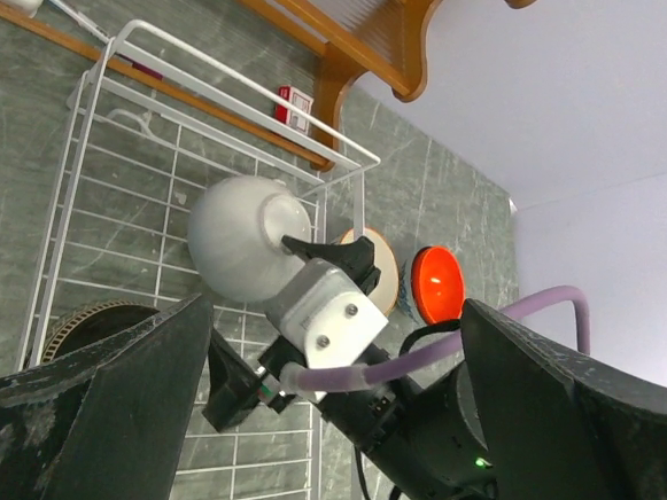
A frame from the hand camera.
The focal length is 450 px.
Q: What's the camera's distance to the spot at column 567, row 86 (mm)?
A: 658 millimeters.
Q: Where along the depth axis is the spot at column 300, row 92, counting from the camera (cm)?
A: 55.2 centimeters.
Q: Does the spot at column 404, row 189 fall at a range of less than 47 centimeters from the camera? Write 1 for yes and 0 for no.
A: 0
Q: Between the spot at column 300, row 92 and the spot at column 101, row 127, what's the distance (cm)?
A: 24.2 centimeters.
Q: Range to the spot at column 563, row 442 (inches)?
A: 3.4 inches.
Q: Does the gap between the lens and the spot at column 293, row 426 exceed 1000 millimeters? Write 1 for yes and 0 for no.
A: 0
